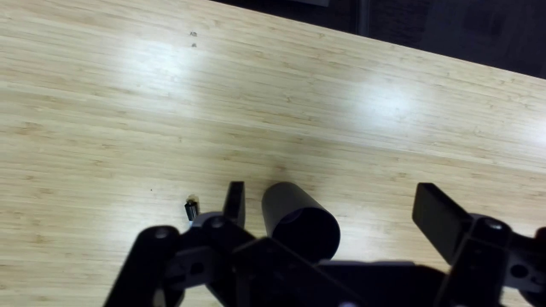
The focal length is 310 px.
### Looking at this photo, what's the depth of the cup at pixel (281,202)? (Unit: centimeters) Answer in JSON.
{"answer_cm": 39.9}

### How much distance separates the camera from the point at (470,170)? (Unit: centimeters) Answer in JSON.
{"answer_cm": 53.5}

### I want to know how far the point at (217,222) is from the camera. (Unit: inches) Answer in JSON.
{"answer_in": 4.5}

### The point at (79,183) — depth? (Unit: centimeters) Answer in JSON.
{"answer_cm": 42.4}

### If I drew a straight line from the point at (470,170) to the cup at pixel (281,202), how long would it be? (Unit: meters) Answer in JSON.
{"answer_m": 0.354}

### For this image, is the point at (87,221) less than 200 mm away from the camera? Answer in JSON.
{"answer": false}

